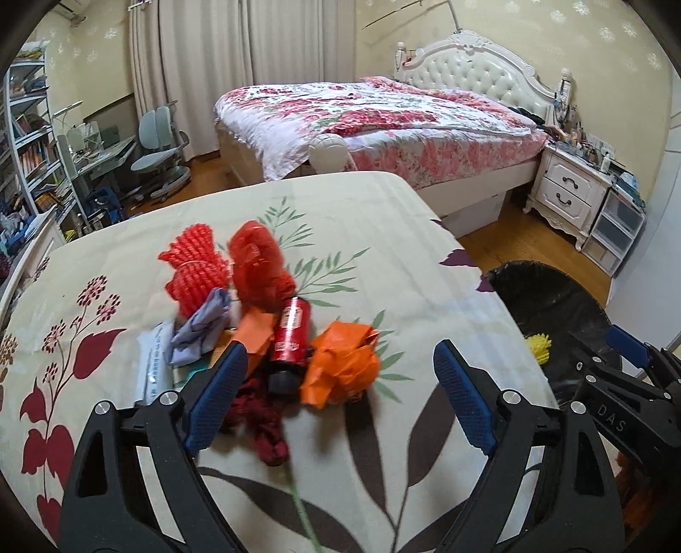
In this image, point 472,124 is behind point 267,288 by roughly 69.5 cm.
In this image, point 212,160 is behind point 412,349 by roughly 218.4 cm.
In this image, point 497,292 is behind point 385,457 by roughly 22.0 cm.
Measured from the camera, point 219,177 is 203.0 cm away.
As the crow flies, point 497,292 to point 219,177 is 230.8 cm.
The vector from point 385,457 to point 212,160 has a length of 295.4 cm.
